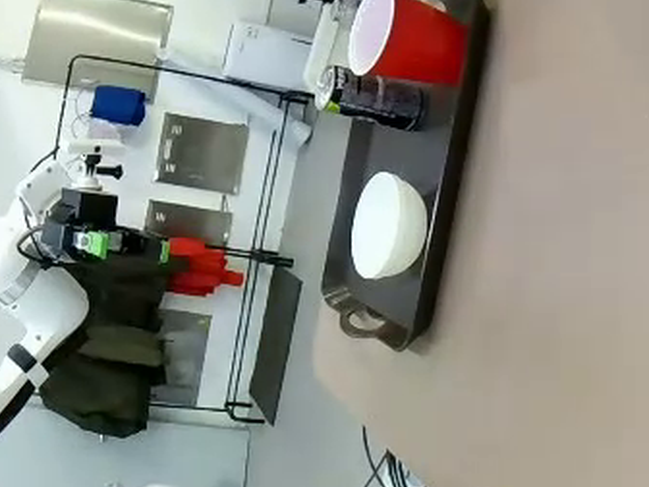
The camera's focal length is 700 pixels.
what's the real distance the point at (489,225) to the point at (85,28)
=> That's roughly 364.0 cm.
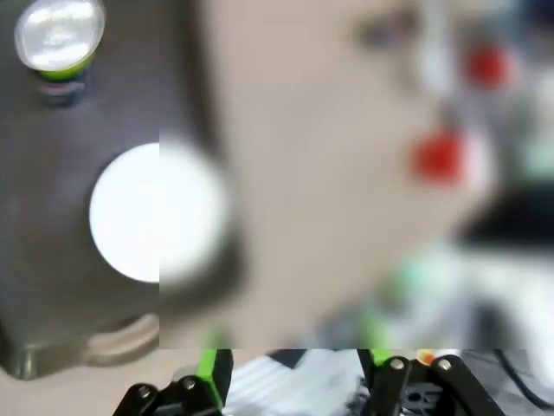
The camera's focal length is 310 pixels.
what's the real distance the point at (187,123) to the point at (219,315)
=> That's roughly 21.5 cm.
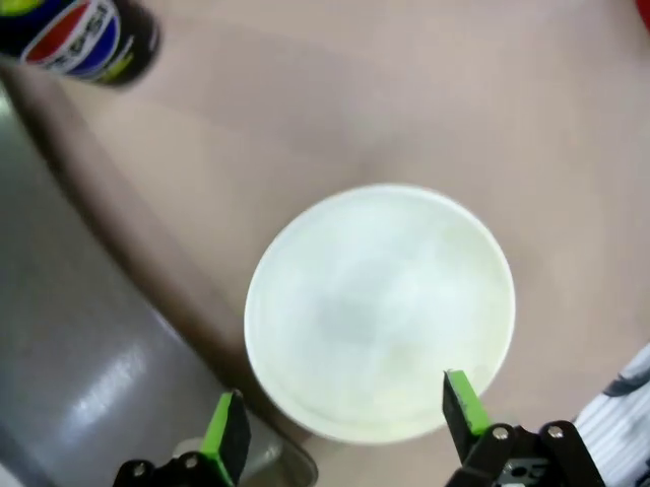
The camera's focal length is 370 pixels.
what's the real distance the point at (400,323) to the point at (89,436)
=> That's roughly 24.3 cm.
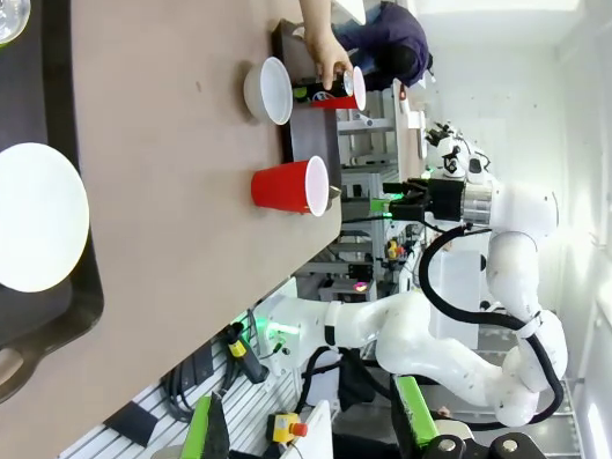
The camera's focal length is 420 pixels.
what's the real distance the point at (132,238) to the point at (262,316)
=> That's roughly 60.2 cm.
